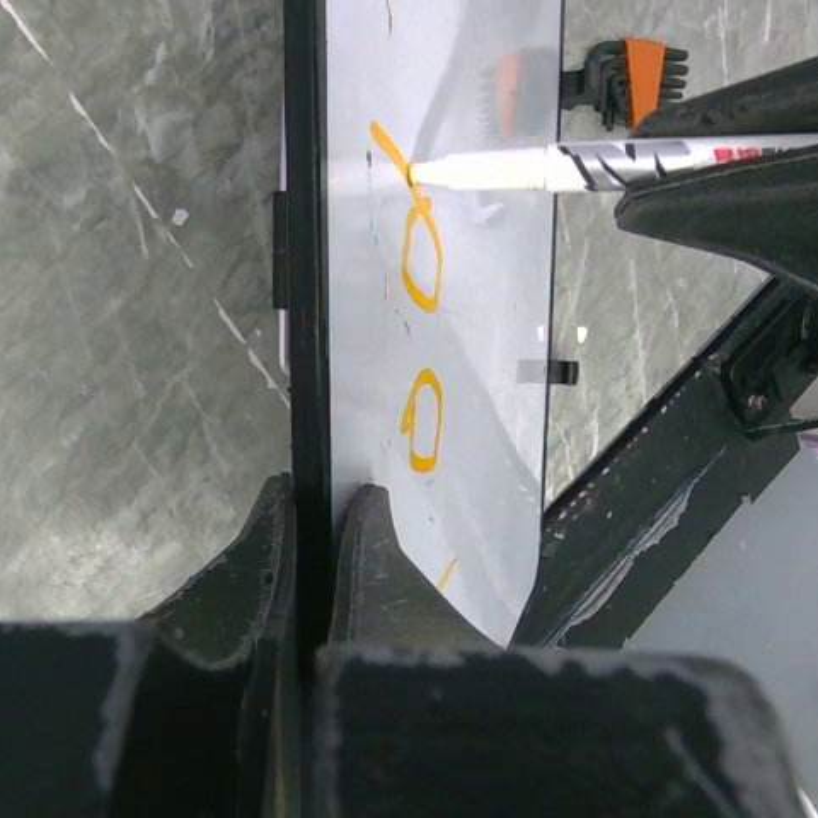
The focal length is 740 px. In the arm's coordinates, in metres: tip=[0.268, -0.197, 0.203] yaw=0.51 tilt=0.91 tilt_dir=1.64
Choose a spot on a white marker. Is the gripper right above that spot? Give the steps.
White marker: pixel (585, 166)
Going straight down, the gripper lands at: (137, 414)
Error right in the picture ≈ 0.047 m
Error up in the picture ≈ 0.068 m
Picture right, in the arm's axes = (cos(yaw), sin(yaw)) = (cos(0.51), sin(0.51)) = (0.873, 0.488)
Picture up, in the arm's axes = (-sin(yaw), cos(yaw)) = (-0.488, 0.873)
Move = error right × picture right + error up × picture up = 0.047 × (0.873, 0.488) + 0.068 × (-0.488, 0.873) = (0.008, 0.082) m
Goal = tip + move = (0.268, -0.197) + (0.008, 0.082) = (0.276, -0.115) m
Length of the move = √(0.008² + 0.082²) = 0.082 m
Lined up (within 0.02 m)? 0.082 ≥ 0.02, so no
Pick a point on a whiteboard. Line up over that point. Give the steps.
Whiteboard: pixel (443, 67)
Going straight down, the gripper lands at: (137, 414)
Error right in the picture ≈ 0.035 m
Error up in the picture ≈ 0.096 m
Picture right, in the arm's axes = (cos(yaw), sin(yaw)) = (cos(0.51), sin(0.51)) = (0.873, 0.488)
Picture up, in the arm's axes = (-sin(yaw), cos(yaw)) = (-0.488, 0.873)
Move = error right × picture right + error up × picture up = 0.035 × (0.873, 0.488) + 0.096 × (-0.488, 0.873) = (-0.016, 0.101) m
Goal = tip + move = (0.268, -0.197) + (-0.016, 0.101) = (0.252, -0.096) m
Length of the move = √((-0.016)² + 0.101²) = 0.102 m
Lined up before the move (within 0.02 m)? 0.102 ≥ 0.02, so no
